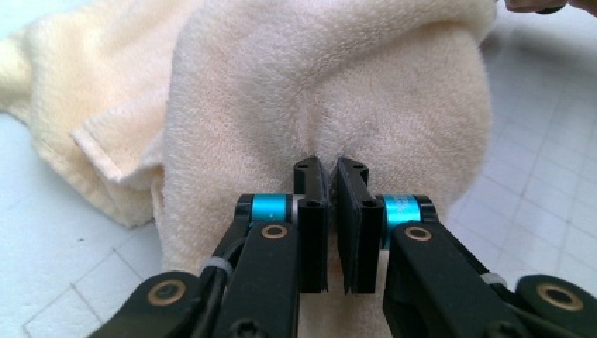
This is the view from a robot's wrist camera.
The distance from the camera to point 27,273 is 13.0 centimetres.
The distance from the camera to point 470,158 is 13.6 centimetres.
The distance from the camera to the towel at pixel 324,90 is 12.9 centimetres.
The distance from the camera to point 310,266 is 8.2 centimetres.
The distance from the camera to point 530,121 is 20.7 centimetres.
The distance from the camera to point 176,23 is 24.8 centimetres.
